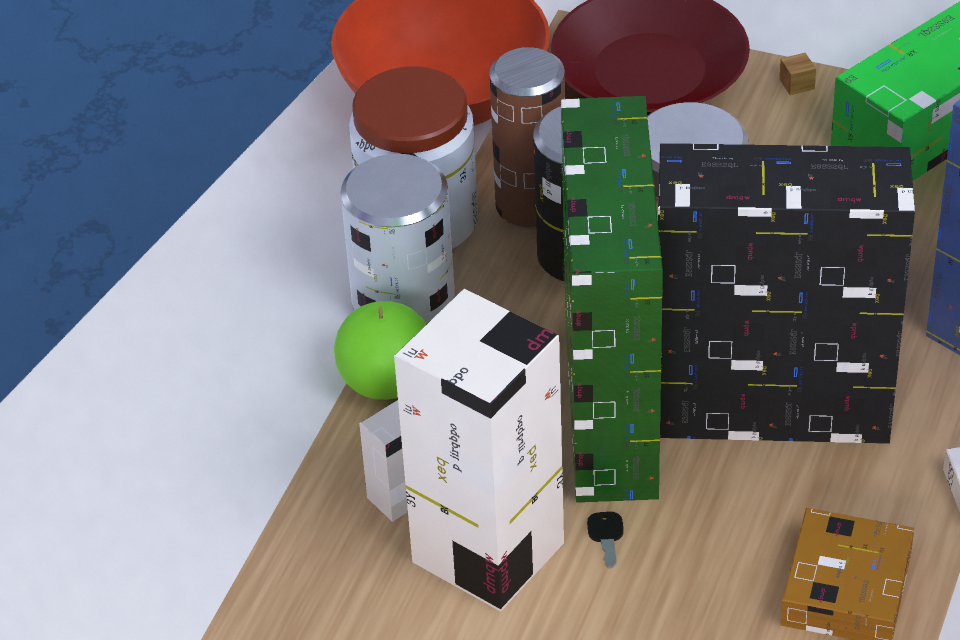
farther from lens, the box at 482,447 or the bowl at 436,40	bowl
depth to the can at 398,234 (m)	1.76
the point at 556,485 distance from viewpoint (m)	1.64
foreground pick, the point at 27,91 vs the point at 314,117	point at 314,117
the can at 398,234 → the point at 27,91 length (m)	1.59
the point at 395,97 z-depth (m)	1.84
